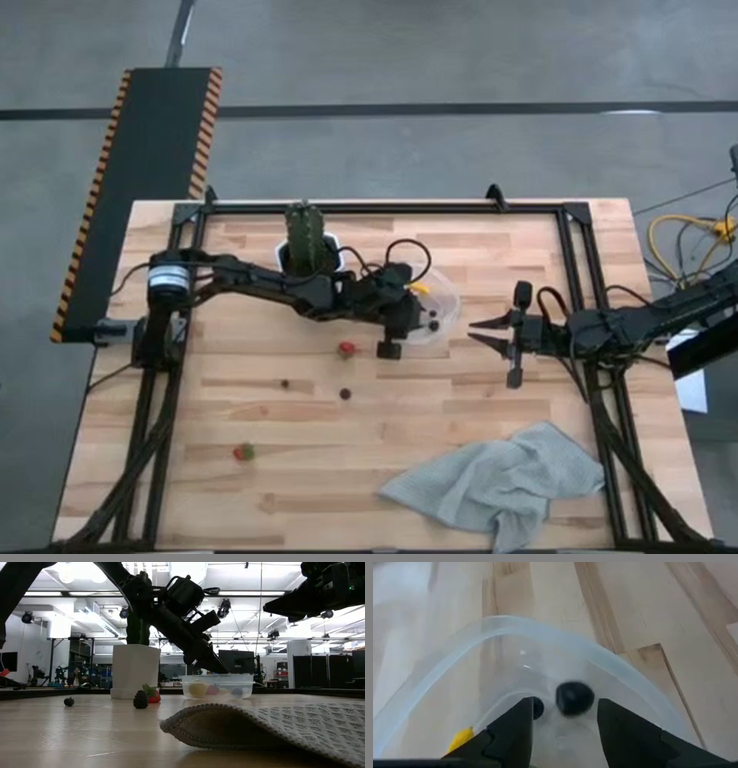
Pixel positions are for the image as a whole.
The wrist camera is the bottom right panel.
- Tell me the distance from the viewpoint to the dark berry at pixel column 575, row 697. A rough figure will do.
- 0.16 m
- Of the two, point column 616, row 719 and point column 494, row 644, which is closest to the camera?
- point column 616, row 719
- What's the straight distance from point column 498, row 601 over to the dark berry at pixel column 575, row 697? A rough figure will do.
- 0.14 m
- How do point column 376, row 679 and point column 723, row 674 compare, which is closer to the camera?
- point column 723, row 674
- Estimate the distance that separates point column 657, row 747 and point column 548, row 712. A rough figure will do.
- 0.12 m
